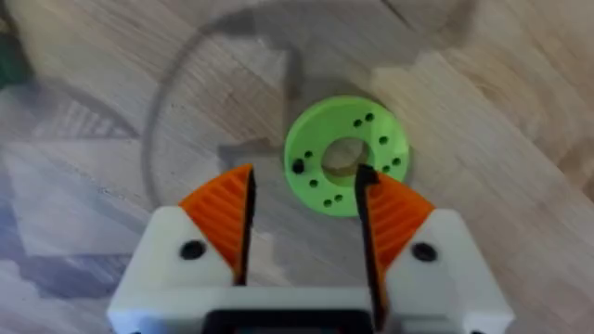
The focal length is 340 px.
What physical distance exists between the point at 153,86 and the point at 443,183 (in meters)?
0.225

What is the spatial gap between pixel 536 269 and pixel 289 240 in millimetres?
223

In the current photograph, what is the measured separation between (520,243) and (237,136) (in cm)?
25.4

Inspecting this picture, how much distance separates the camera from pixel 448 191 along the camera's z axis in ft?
0.885

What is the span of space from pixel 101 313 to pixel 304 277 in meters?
0.178

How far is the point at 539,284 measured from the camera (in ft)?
1.010

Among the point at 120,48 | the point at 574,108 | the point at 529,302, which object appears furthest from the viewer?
the point at 529,302

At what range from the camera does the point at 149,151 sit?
246 millimetres

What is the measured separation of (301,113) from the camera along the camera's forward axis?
9.49 inches

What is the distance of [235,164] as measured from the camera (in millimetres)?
252

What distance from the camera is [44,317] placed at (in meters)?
0.291

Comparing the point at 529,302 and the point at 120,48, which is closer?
the point at 120,48

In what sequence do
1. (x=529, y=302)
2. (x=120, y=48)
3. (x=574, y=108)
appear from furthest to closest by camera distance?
(x=529, y=302) > (x=574, y=108) > (x=120, y=48)

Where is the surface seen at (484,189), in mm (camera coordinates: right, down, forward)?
(147, 22, 271)

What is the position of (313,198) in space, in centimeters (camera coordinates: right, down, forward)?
(0.9, 2.6, 24.4)

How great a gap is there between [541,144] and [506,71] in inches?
2.63

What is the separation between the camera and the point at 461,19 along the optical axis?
0.745 feet

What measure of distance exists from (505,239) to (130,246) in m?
0.311

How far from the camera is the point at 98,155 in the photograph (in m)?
0.245

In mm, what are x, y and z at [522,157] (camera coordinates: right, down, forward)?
(171, -4, 263)

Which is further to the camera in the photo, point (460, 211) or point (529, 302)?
point (529, 302)

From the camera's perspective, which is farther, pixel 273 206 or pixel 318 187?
pixel 273 206

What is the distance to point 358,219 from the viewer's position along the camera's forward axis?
0.898ft
